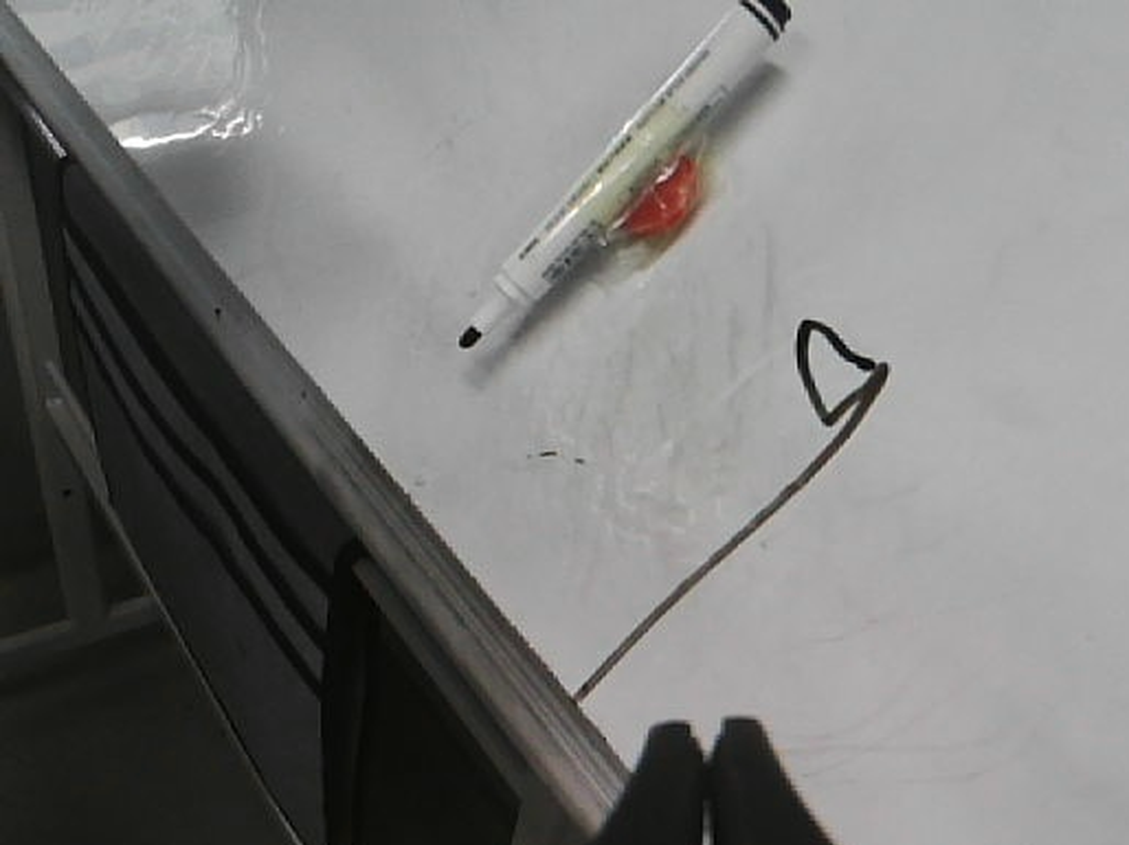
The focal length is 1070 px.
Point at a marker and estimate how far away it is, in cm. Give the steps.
Position in the image: (730, 53)
Edges: (603, 156), (644, 192)
Apparent span = √((644 − 603)² + (192 − 156)²) = 55 px
Physical span ≈ 1.6 cm
Distance from the camera = focal length × physical span ÷ apparent span = 1070 × 1.6 ÷ 55 = 31.1 cm
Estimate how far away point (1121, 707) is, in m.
0.241
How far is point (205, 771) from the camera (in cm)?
113.9
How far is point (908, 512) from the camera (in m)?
0.275
